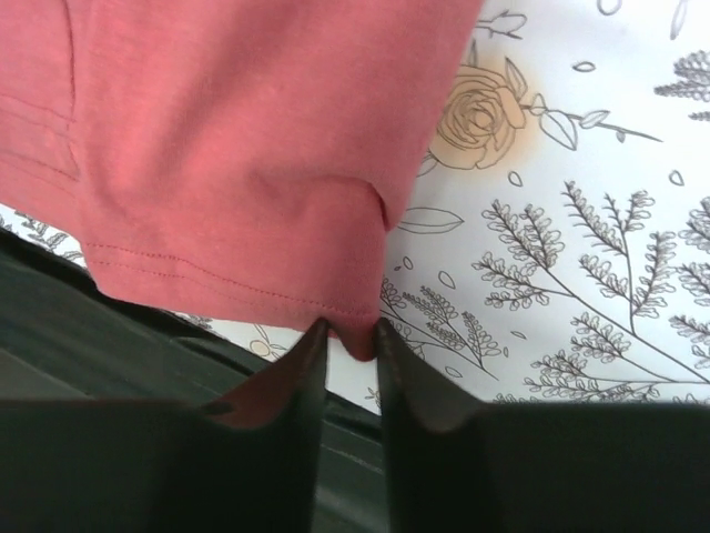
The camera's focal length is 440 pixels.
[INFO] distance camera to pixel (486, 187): 12 centimetres
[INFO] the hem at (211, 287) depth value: 15 centimetres
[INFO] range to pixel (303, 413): 8 centimetres
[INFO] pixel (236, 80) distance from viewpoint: 11 centimetres
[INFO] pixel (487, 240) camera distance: 13 centimetres
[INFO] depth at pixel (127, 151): 13 centimetres
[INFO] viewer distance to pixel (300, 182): 12 centimetres
